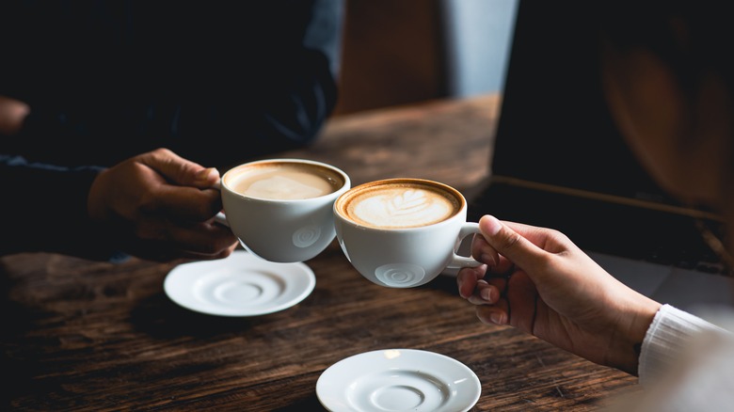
- The point at <602, 173> is how far from the camera in cm?
- 119.7 centimeters
- What is the distance between the camera and the point at <76, 294> in cm?
- 103.4 centimeters
- Which one is closer to the lens, the second white coffee cup at pixel <402, 229> or the white saucer at pixel <238, 284>, in this image?
- The second white coffee cup
- How far into the scene is the point at <371, 257>, counting from the camera in cm?
- 81.7 centimeters
- In the actual world, the second white coffee cup at pixel <402, 229> is how far from the white saucer at pixel <238, 284> in cm?
- 29.2 centimeters
